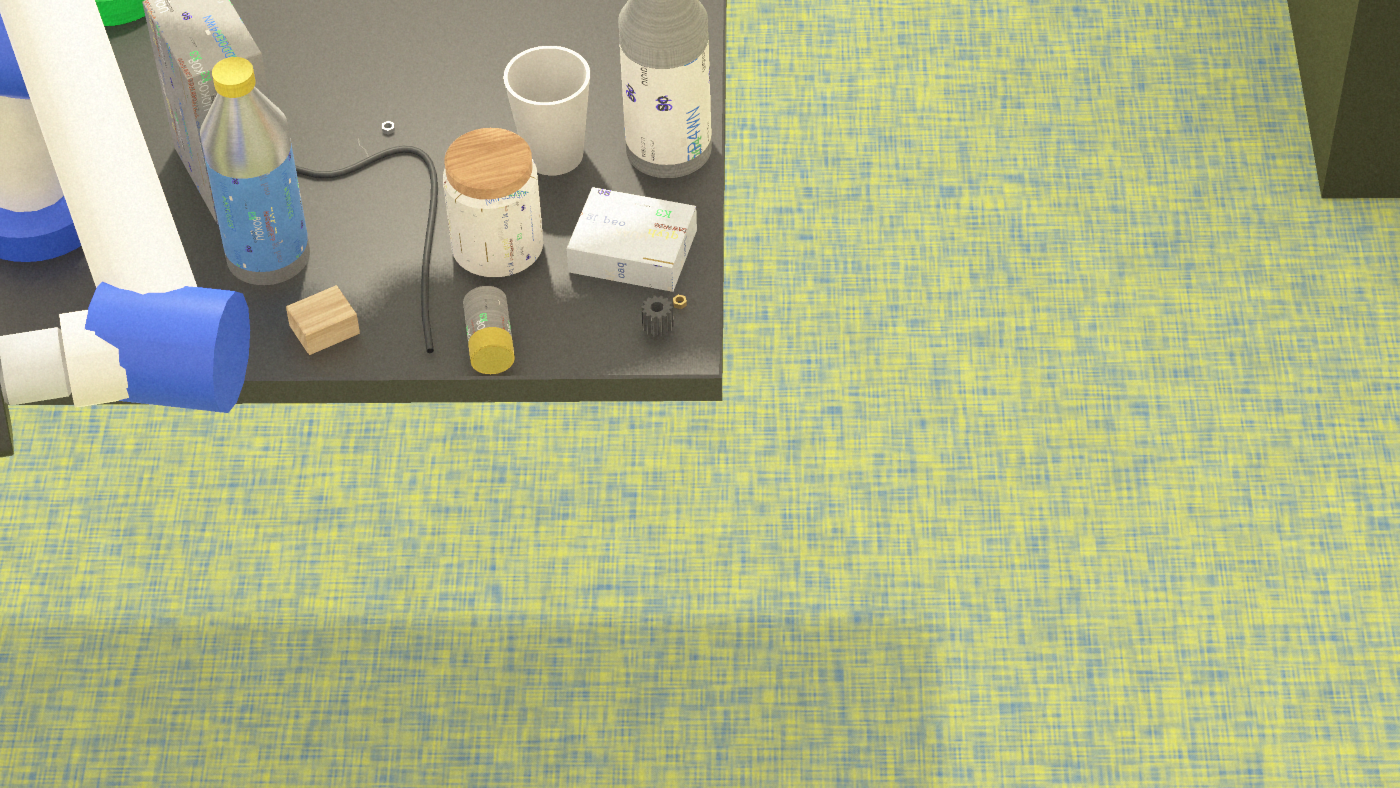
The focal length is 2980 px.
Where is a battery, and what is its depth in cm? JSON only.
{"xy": [488, 330], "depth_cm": 221.7}
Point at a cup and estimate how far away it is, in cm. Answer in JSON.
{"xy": [550, 105], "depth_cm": 229.8}
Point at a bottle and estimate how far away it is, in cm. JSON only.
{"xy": [253, 179], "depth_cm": 221.2}
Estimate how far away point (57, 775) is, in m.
2.847
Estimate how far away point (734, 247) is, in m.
3.283
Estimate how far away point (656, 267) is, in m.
2.266
